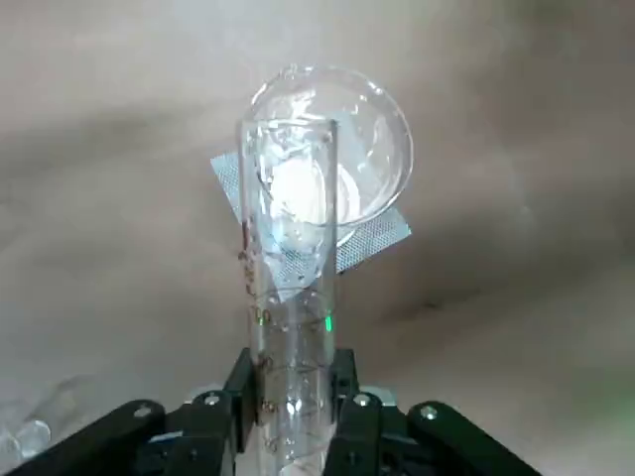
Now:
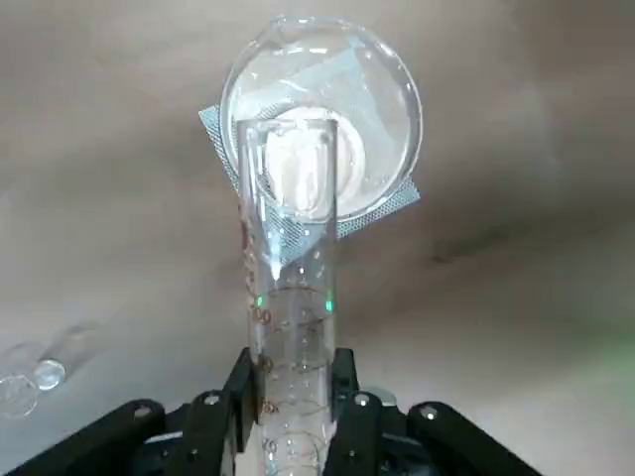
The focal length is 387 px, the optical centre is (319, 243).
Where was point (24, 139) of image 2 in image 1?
[38, 198]
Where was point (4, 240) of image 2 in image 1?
[5, 294]
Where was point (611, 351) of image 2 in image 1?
[612, 395]
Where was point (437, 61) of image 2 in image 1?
[414, 129]
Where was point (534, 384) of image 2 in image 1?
[541, 433]
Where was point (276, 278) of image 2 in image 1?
moved
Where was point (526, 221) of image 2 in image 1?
[510, 267]
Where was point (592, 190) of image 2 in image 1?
[566, 238]
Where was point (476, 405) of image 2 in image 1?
hidden
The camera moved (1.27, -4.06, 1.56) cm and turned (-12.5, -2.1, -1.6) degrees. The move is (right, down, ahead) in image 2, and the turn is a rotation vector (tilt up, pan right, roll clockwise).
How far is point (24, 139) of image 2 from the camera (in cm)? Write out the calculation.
Same point in image 1: (38, 198)
Lens distortion: small
Without the rotation = (38, 198) rotated by (12.5, 2.1, 1.6) degrees = (48, 103)
Disparity in y = 103 - 139 = -36 px
Pixels from centre = 103 - 243 = -140 px
Depth = (focal length * move down - pixels from centre * move ahead) / disparity = (387 * (-4.06) - (-140) * 1.56) / (-36) = (-1571.22 - (-218.4)) / (-36) = -1352.82 / (-36) = 37.6 cm
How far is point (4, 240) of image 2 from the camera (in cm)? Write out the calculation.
Same point in image 1: (5, 294)
Lens distortion: small
Without the rotation = (5, 294) rotated by (12.5, 2.1, 1.6) degrees = (28, 201)
Disparity in y = 201 - 240 = -39 px
Pixels from centre = 201 - 243 = -42 px
Depth = (focal length * move down - pixels from centre * move ahead) / disparity = (387 * (-4.06) - (-42) * 1.56) / (-39) = (-1571.22 - (-65.52)) / (-39) = -1505.7 / (-39) = 38.6 cm
